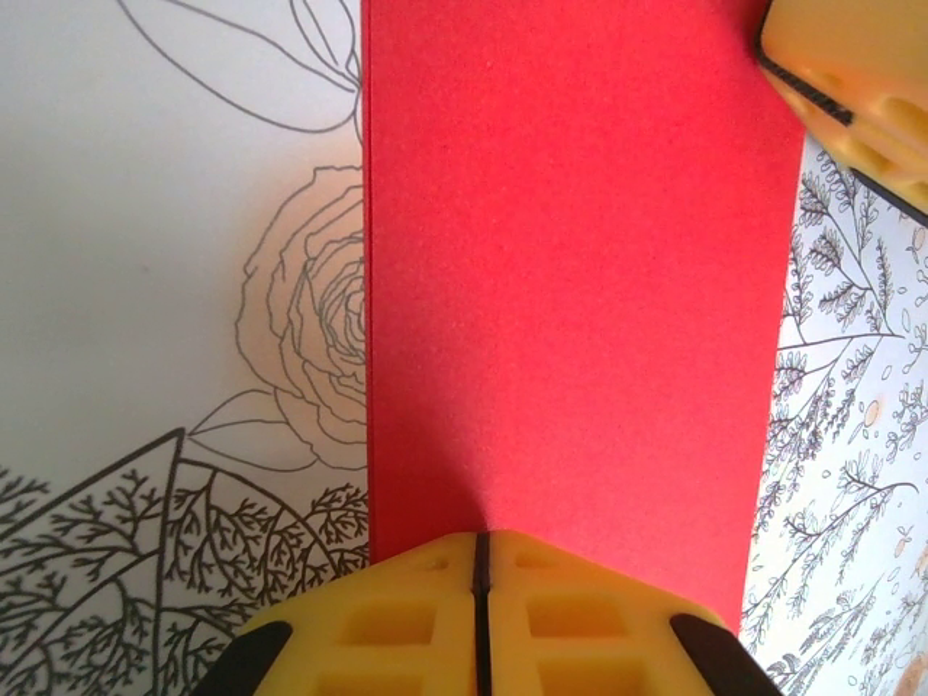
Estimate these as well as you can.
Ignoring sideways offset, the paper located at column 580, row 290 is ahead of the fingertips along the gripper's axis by 17 mm.
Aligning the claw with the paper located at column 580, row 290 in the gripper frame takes 16 mm to the right and 40 mm up.
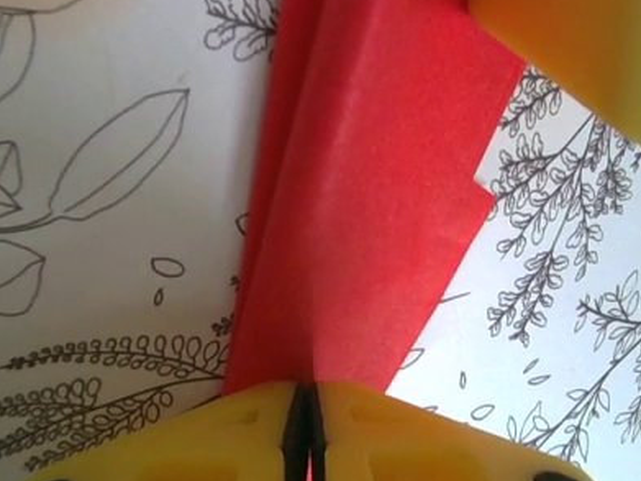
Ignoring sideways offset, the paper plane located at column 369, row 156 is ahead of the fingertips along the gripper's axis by 11 mm.
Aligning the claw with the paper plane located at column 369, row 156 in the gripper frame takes 9 mm to the right and 35 mm up.
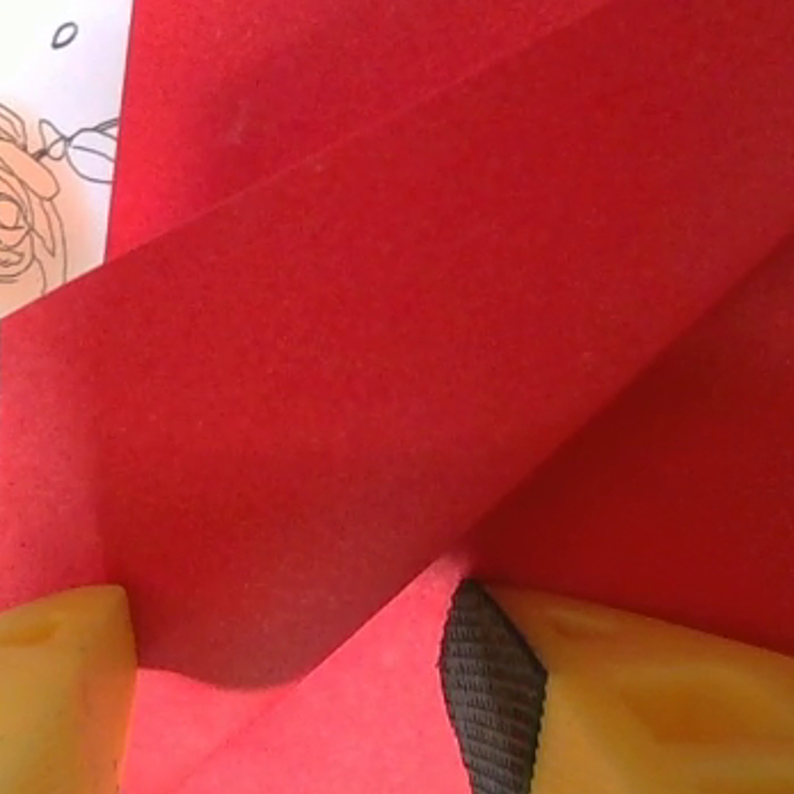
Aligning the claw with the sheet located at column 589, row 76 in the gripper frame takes 19 mm to the right and 58 mm up.
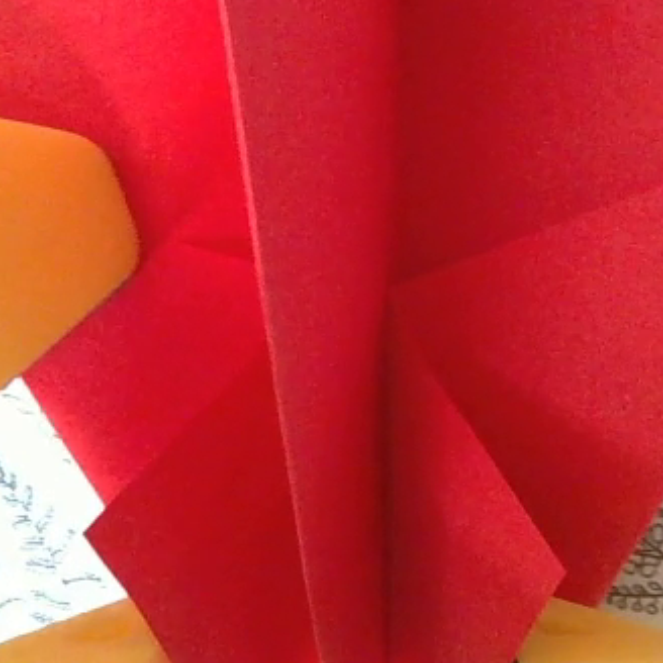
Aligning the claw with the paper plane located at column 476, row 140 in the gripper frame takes 16 mm to the right and 54 mm up.
